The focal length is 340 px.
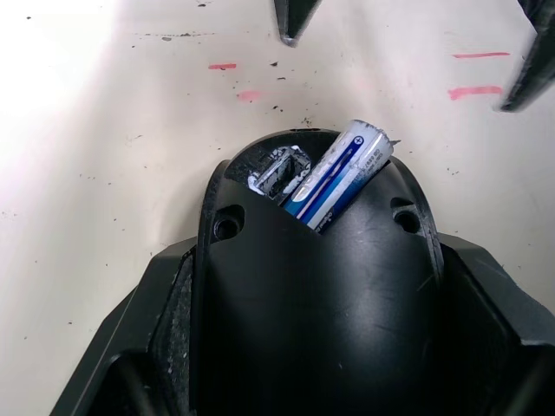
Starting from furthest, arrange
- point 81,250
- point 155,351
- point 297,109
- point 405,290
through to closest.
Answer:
point 297,109, point 81,250, point 405,290, point 155,351

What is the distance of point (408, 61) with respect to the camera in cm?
14.9

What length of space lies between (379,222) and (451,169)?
0.181ft

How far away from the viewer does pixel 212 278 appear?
0.256ft

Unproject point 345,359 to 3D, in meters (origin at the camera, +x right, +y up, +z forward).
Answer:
(0.014, -0.032, 0.073)

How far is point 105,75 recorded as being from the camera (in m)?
0.138

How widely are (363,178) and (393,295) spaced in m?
0.029

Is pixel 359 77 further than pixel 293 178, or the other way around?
pixel 359 77

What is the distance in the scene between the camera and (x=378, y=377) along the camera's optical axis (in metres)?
0.072

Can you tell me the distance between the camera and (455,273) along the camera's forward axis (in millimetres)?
77

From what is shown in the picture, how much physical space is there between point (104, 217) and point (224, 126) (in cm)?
5.2

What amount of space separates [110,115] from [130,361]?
0.332 feet

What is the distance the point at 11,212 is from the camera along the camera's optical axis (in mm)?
105

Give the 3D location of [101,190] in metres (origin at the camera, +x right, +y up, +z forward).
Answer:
(-0.058, 0.006, 0.111)

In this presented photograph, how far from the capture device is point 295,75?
14.1 cm

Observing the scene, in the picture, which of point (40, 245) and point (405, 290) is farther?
point (40, 245)

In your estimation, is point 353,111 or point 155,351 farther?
point 353,111

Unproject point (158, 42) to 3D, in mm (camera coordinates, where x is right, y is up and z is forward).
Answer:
(-53, 73, 147)

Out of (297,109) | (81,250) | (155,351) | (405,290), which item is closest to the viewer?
(155,351)

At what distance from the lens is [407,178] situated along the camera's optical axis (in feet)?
0.298

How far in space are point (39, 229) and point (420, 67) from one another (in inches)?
6.20

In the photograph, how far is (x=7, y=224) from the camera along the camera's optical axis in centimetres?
10.3
